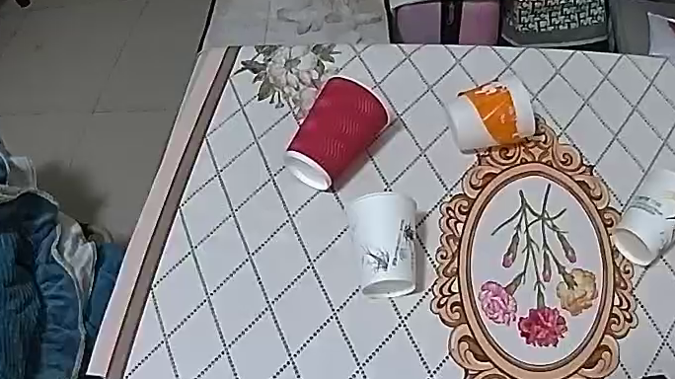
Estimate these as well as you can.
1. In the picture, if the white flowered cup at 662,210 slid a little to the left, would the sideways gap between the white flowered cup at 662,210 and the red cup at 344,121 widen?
no
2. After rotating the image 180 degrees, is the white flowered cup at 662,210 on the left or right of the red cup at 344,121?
left
